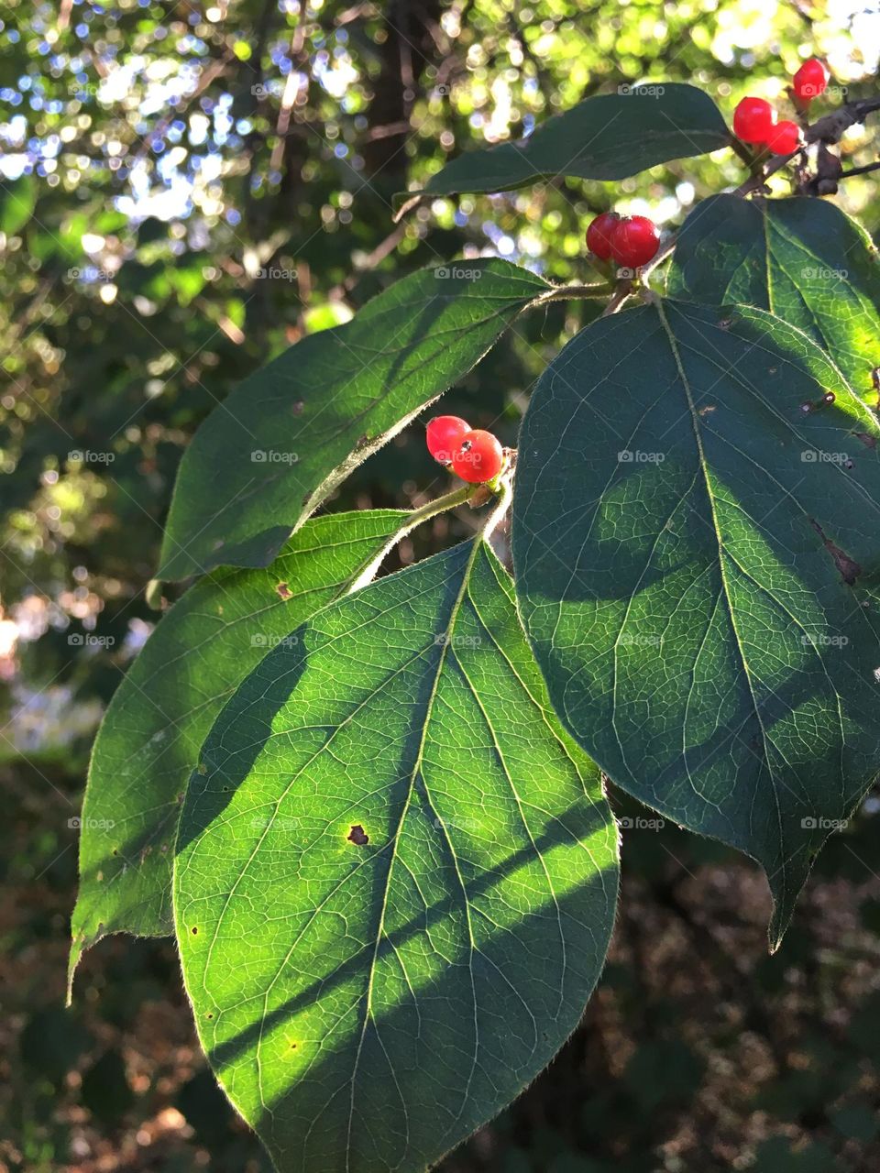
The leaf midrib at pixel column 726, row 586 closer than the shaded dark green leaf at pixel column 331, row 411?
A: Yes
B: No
A

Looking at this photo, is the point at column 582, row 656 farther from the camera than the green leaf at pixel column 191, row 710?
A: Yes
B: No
B

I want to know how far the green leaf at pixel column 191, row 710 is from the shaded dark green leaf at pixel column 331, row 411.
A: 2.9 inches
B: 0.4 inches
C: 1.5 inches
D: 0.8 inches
C

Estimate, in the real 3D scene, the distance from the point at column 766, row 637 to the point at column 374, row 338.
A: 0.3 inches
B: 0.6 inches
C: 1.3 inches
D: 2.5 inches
D

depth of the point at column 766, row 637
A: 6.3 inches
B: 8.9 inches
A

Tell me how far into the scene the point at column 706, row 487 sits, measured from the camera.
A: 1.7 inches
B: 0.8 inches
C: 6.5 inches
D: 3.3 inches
C

